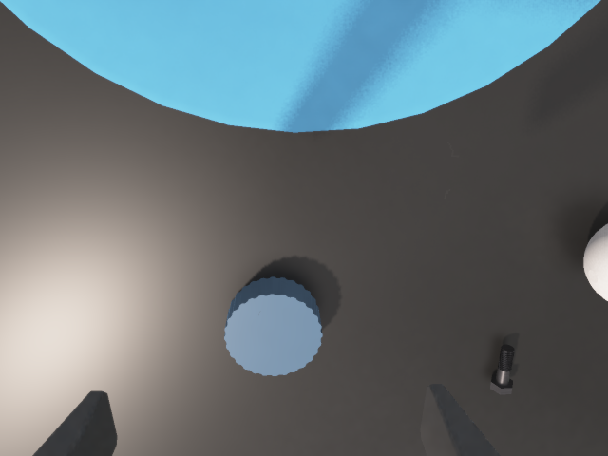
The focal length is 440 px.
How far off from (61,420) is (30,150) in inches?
5.16

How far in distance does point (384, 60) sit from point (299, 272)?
3.57 inches

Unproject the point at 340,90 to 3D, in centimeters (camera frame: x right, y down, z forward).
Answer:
(1.2, -4.5, 14.5)

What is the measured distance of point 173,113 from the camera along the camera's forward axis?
0.533 feet

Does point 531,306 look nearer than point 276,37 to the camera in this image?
No

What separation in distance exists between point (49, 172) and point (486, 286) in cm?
18.7

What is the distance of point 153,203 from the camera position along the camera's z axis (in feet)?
0.573

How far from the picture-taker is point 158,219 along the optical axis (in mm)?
177

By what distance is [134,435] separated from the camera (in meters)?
0.218

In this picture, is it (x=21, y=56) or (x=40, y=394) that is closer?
(x=21, y=56)

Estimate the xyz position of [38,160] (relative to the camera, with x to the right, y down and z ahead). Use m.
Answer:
(-0.100, -0.026, 0.166)

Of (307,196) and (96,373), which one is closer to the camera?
(307,196)

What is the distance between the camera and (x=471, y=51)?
0.143 metres

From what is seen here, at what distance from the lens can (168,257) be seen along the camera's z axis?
184 mm

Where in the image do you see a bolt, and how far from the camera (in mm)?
(503, 371), 206 mm

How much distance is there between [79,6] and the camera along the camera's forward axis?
0.436ft

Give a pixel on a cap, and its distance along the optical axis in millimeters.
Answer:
(273, 327), 182 millimeters

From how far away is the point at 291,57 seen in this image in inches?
5.68

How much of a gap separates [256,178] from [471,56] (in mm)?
87
